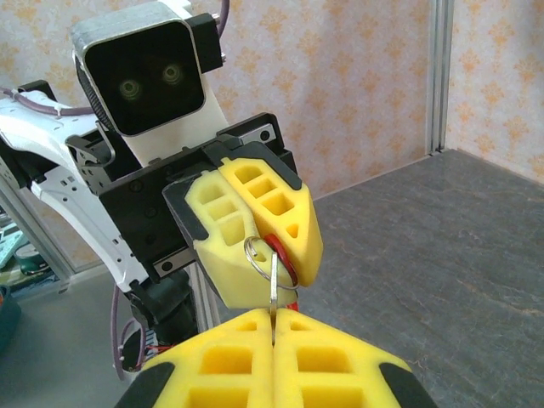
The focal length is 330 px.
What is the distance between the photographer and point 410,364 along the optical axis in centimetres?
44.4

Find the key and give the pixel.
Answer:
[274,293]

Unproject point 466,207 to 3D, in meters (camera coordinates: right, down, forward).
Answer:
(0.393, 0.014, 0.679)

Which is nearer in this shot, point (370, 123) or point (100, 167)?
point (100, 167)

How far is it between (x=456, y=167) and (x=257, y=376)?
88.0 cm

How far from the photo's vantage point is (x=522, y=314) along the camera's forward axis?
46.7 centimetres

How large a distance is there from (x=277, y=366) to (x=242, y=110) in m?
0.730

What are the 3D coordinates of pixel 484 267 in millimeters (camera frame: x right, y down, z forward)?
(347, 110, 547)

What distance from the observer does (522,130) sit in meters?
0.699

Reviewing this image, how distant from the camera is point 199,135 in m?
0.182

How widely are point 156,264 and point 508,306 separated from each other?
51.9 cm

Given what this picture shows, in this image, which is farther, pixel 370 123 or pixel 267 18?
pixel 370 123

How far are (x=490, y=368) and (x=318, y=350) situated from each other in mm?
471

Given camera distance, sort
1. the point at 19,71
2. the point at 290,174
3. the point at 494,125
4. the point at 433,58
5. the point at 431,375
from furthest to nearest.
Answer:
1. the point at 433,58
2. the point at 494,125
3. the point at 19,71
4. the point at 431,375
5. the point at 290,174

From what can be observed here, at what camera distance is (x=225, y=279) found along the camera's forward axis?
124 mm

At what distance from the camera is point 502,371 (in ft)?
1.351

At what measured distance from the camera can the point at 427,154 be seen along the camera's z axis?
95.9 centimetres

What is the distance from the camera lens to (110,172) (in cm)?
26.2
